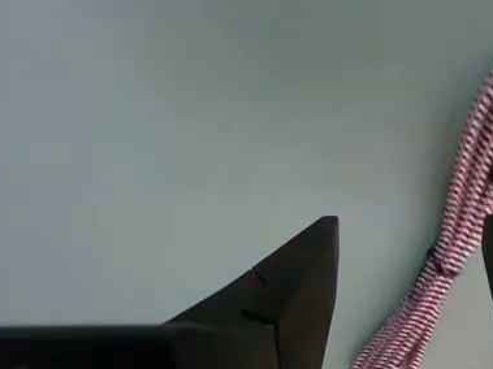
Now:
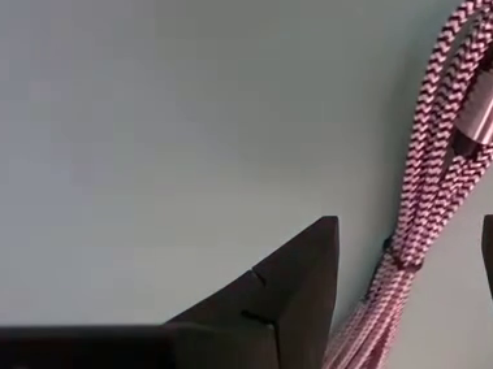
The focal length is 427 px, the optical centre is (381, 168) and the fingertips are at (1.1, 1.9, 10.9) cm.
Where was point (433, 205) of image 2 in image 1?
[471, 224]
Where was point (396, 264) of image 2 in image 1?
[436, 270]
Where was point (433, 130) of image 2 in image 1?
[474, 163]
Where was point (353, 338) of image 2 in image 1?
[397, 331]
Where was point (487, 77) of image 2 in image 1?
out of view
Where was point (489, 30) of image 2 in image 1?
out of view
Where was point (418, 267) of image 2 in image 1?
[456, 273]
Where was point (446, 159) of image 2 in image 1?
[484, 187]
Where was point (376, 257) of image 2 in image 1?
[420, 264]
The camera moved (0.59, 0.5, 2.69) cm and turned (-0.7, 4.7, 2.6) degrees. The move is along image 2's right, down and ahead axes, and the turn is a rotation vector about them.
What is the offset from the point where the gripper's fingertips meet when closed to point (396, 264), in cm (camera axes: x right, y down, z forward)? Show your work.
Match in image 1: (436, 270)
Lens distortion: small
With the camera's turn undone = (436, 270) rotated by (0.7, -4.7, -2.6) degrees = (405, 262)
Disparity in x = 405 - 396 = 9 px, too small to triangulate
Estimated depth: about 15.4 cm
Right of the camera = (x - centre x) * depth / focal length = (396 - 381) * 15.4 / 427 = 0.5 cm
Down from the camera = (y - centre y) * depth / focal length = (264 - 168) * 15.4 / 427 = 3.5 cm
From the fingertips = (right, down, depth) - fingertips = (0.5, 3.5, 15.4) - (1.1, 1.9, 10.9) = (-0.6, 1.6, 4.5) cm
If I closed now, would that point be between the fingertips? no
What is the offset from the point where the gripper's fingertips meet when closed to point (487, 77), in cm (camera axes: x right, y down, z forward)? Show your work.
Match in image 1: out of view, so can't triangulate
Estimated depth: about 12.2 cm
Right of the camera = (x - centre x) * depth / focal length = (487 - 381) * 12.2 / 427 = 3.0 cm
Down from the camera = (y - centre y) * depth / focal length = (77 - 168) * 12.2 / 427 = -2.6 cm
From the fingertips = (right, down, depth) - fingertips = (3.0, -2.6, 12.2) - (1.1, 1.9, 10.9) = (1.9, -4.5, 1.3) cm
If I closed now, would that point be between the fingertips? no
